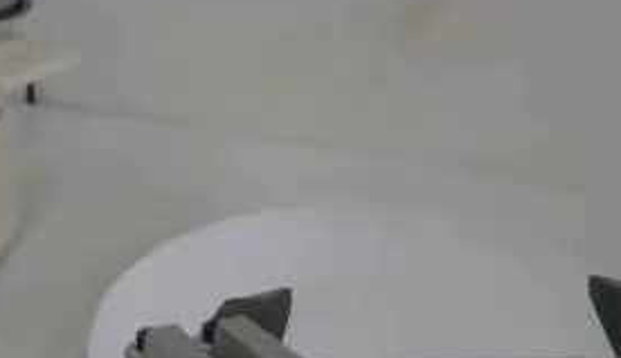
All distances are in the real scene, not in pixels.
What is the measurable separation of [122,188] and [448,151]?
0.32 m

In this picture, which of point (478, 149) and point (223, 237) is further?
point (478, 149)

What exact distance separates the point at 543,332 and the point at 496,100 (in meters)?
0.33

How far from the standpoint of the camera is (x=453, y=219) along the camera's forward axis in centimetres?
60.7

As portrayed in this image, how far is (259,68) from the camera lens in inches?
28.63

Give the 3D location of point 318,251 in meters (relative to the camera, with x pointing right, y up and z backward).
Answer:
(0.007, -0.045, -0.486)

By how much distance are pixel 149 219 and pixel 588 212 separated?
382mm

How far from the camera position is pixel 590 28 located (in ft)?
2.21

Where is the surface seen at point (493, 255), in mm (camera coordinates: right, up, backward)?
(127, -52, -506)

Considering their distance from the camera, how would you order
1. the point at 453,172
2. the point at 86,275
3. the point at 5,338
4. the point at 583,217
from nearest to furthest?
the point at 5,338 → the point at 86,275 → the point at 583,217 → the point at 453,172

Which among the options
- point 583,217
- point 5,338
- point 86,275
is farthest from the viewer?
point 583,217

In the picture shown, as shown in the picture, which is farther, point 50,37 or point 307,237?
point 50,37

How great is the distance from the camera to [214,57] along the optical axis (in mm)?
728

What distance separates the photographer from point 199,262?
44.3cm

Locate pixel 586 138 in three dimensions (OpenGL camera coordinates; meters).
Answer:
(0.275, 0.040, -0.714)

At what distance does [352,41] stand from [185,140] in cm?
18.0

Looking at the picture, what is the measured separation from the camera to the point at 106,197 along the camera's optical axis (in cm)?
57.9

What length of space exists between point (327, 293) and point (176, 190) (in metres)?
0.19

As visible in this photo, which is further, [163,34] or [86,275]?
[163,34]

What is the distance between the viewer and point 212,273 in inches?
17.34

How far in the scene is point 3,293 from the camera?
44.1 centimetres

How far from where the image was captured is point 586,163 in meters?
0.72

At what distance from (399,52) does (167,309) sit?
15.43 inches
